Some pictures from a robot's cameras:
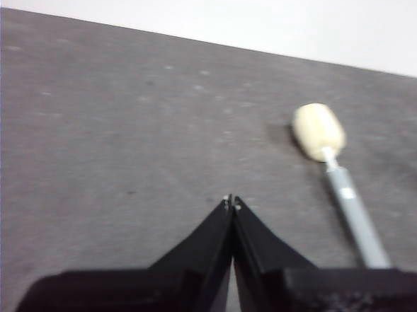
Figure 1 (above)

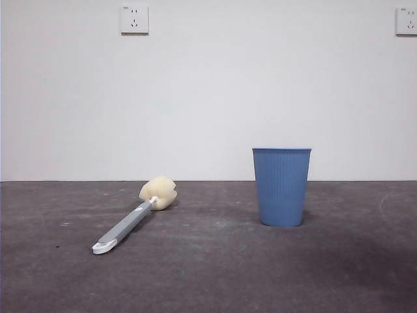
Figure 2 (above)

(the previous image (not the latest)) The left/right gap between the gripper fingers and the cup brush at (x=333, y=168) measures 11.6 cm to the right.
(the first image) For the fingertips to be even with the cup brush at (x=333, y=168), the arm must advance 22.1 cm.
